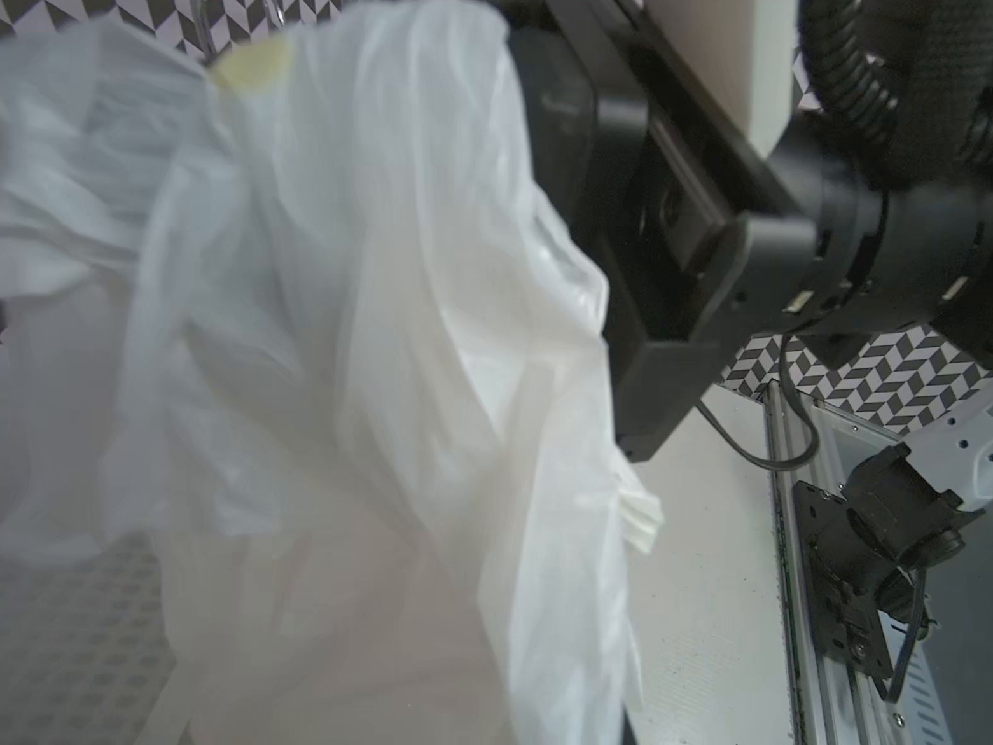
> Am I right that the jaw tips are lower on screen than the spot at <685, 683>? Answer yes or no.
no
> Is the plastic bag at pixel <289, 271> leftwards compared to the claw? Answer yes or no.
yes
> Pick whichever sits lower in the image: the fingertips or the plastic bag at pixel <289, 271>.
the fingertips
